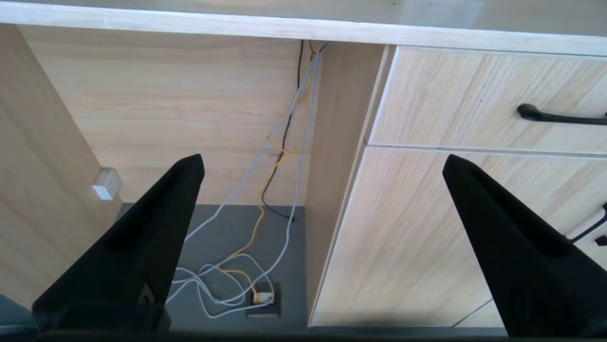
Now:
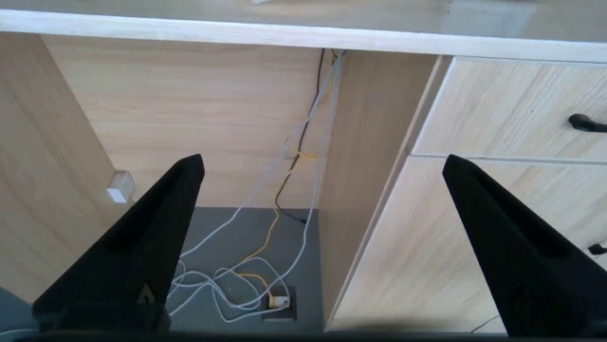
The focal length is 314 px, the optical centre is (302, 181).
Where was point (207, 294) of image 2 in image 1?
[191, 291]
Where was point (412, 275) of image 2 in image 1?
[386, 268]
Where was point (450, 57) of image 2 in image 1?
[394, 46]
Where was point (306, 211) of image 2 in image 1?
[290, 208]
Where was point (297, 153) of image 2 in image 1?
[281, 150]
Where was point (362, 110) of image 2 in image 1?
[334, 105]
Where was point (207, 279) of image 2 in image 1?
[192, 276]
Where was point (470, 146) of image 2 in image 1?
[426, 136]
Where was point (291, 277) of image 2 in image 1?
[276, 273]
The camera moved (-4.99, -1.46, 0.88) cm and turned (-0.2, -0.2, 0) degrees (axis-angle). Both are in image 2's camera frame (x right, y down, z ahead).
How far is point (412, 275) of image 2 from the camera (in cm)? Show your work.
In image 1: (386, 268)
Lens distortion: small
With the camera's turn undone = (386, 268) rotated by (0.2, 0.2, 0) degrees = (387, 267)
Disparity in x = 387 − 412 = -25 px
Pixels from centre = 387 − 302 = 85 px
Depth = (focal length × move right − pixels from centre × move ahead) / disparity = (314 × (-4.99) − 85 × 0.88) / (-25) = (-1566.86 − 74.8) / (-25) = -1641.66 / (-25) = 65.7 cm
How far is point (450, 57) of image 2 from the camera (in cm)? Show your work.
In image 1: (394, 46)
Lens distortion: small
With the camera's turn undone = (394, 46) rotated by (0.2, 0.2, 0) degrees = (395, 45)
Disparity in x = 395 − 450 = -55 px
Pixels from centre = 395 − 302 = 93 px
Depth = (focal length × move right − pixels from centre × move ahead) / disparity = (314 × (-4.99) − 93 × 0.88) / (-55) = (-1566.86 − 81.84) / (-55) = -1648.7 / (-55) = 30.0 cm
